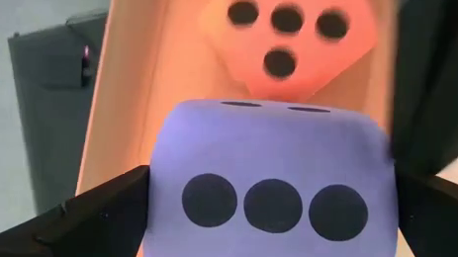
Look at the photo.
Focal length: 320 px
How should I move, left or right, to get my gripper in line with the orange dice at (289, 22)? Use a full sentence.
To line up with the orange dice at (289, 22), the gripper must shift right.
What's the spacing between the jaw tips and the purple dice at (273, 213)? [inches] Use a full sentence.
Right now, the purple dice at (273, 213) is 1.0 inches from the gripper tips.
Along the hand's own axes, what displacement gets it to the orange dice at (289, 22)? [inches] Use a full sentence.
It's 0.6 inches right, 1.8 inches up and 2.8 inches forward in the gripper's frame.
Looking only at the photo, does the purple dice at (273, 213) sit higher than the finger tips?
No.
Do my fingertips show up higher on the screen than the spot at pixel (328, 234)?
Yes.
